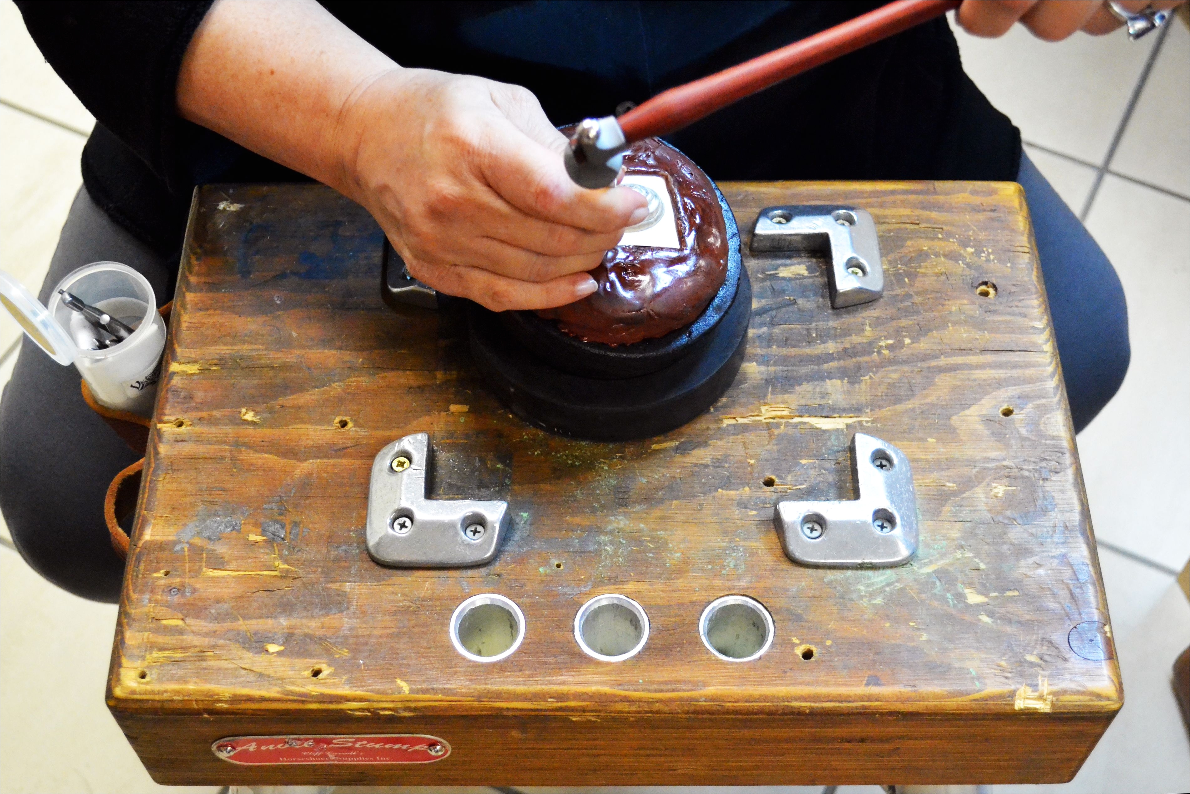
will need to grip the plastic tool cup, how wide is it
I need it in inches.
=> about 1.6 inches
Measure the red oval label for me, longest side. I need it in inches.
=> about 3.7 inches
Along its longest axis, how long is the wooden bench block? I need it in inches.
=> about 15.3 inches
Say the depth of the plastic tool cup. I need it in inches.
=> about 27.4 inches
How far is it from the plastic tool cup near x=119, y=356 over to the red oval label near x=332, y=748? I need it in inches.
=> about 7.6 inches
